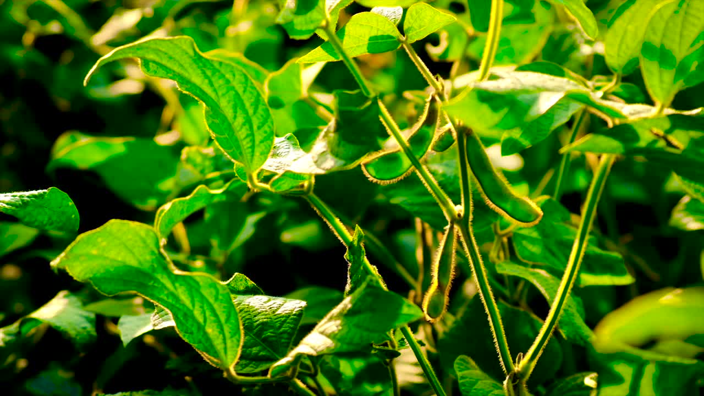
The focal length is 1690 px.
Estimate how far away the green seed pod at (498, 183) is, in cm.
77.6
